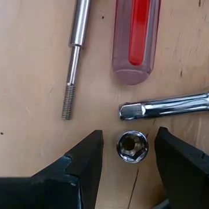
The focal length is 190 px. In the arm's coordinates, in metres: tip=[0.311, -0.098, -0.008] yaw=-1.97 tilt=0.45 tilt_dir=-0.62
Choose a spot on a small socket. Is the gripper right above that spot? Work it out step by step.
Small socket: at (131, 147)
Spot straight below the gripper: (127, 139)
Offset right in the picture: about 0.000 m
Offset up in the picture: about -0.003 m
Picture right, in the arm's axes = (cos(yaw), sin(yaw)) = (cos(-1.97), sin(-1.97)) = (-0.389, -0.921)
Picture up, in the arm's axes = (-sin(yaw), cos(yaw)) = (0.921, -0.389)
Move = offset right * picture right + offset up * picture up = 0.000 * (-0.389, -0.921) + (-0.003) * (0.921, -0.389) = (-0.003, 0.001) m
Target = tip + move = (0.311, -0.098) + (-0.003, 0.001) = (0.308, -0.097) m
Length of the move = sqrt((-0.003)^2 + 0.001^2) = 0.003 m
Lined up (within 0.02 m)? 0.003 < 0.02, so yes
